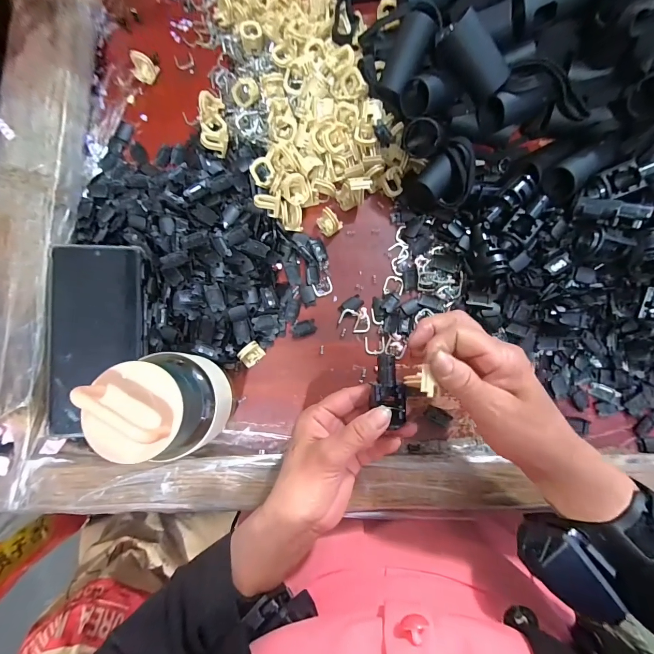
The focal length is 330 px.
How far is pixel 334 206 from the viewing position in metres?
0.332

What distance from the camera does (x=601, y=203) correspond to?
10.72 inches

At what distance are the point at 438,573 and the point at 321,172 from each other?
360 millimetres

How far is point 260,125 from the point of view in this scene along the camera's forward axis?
0.328 meters

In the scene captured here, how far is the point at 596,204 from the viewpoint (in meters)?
0.274

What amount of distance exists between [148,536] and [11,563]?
0.242 m

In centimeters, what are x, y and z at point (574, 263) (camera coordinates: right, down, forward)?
(21.7, -5.6, 29.1)

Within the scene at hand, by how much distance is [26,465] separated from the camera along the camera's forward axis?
0.280m

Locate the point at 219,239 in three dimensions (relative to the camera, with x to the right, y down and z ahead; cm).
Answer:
(-9.6, -7.8, 29.4)

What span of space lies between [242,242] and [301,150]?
0.104 m

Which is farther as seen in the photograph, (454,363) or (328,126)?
(328,126)

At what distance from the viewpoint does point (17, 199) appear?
11.42 inches

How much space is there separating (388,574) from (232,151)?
394mm

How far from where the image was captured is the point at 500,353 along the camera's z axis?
0.209m

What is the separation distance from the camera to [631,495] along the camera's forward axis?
0.206 meters

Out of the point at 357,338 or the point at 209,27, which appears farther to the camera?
the point at 209,27

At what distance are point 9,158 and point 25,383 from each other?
0.201 meters

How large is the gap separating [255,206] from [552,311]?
284mm

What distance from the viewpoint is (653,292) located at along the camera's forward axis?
0.287 meters

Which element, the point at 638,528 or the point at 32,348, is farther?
the point at 32,348

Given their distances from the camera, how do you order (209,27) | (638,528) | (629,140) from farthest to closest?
(209,27), (629,140), (638,528)

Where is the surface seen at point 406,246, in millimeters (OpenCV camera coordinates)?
(79, -80, 329)

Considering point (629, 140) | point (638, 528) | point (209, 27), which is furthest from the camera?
point (209, 27)
